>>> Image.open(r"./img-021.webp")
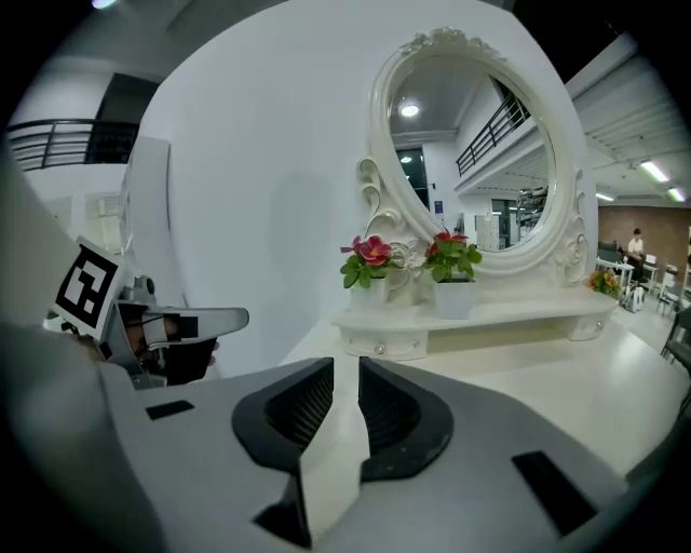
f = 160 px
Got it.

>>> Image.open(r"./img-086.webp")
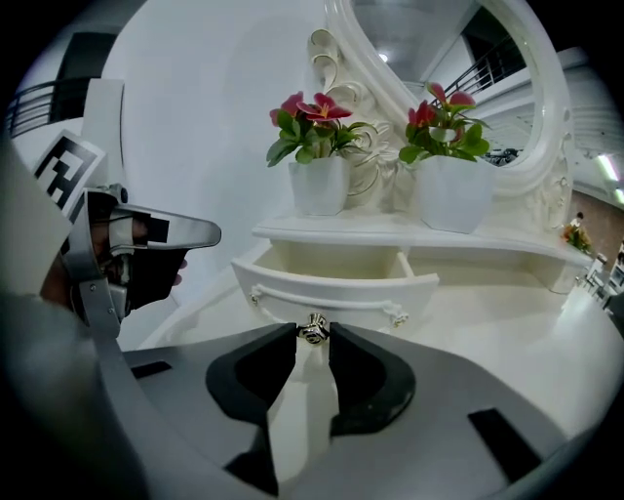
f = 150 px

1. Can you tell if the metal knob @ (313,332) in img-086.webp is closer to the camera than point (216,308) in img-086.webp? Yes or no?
yes
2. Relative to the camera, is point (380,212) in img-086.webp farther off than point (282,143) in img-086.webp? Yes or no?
yes
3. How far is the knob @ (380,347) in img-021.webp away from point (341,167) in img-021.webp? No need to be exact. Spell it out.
seventeen inches
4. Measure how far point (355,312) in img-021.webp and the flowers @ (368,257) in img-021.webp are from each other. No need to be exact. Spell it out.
five inches
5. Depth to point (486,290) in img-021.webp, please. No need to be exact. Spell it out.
twelve inches
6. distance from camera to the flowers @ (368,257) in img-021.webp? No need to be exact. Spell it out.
eleven inches
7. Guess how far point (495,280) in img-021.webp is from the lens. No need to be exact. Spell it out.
eleven inches
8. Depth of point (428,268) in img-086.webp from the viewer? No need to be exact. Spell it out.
eight inches
